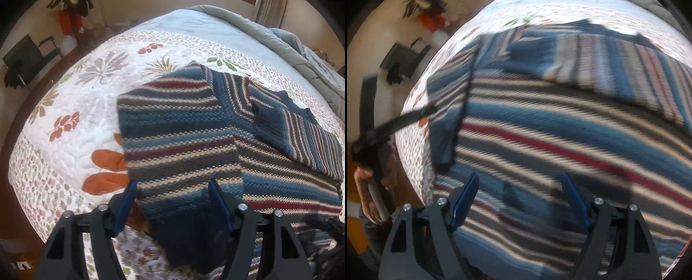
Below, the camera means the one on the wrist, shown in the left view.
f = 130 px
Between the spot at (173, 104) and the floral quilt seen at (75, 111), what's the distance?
198 mm

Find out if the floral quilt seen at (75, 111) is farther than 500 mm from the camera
no

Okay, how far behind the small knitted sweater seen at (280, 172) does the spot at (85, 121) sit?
31 mm

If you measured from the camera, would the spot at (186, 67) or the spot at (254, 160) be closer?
the spot at (254, 160)

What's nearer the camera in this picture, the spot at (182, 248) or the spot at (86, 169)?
the spot at (182, 248)

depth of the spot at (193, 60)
293 mm

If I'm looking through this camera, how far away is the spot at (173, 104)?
177 mm

